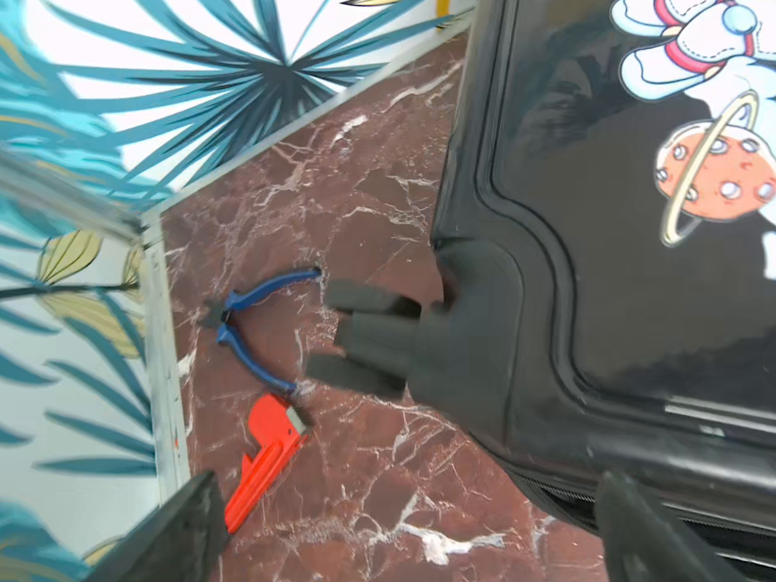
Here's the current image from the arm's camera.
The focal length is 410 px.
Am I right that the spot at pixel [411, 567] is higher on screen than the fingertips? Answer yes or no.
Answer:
no
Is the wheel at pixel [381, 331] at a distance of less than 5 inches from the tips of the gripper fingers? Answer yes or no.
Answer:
yes
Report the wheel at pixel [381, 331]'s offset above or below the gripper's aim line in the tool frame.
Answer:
down 1.1 inches
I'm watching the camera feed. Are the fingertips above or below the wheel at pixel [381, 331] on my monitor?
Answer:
below
